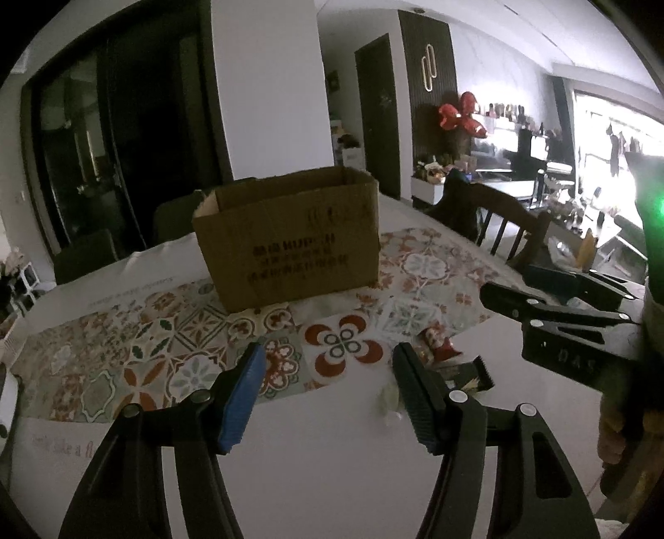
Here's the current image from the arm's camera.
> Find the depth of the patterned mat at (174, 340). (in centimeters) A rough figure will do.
Around 31 centimeters.
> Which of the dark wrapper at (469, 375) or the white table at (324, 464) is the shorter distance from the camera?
The white table sits closer.
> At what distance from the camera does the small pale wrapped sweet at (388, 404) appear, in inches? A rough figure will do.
I'd say 8 inches.
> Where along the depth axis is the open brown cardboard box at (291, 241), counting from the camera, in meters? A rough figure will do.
0.30 meters from the camera.
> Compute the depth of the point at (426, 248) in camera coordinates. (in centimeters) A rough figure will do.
The point at (426, 248) sits about 45 centimeters away.
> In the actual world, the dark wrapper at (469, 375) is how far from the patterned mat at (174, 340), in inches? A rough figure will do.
It comes to 15 inches.
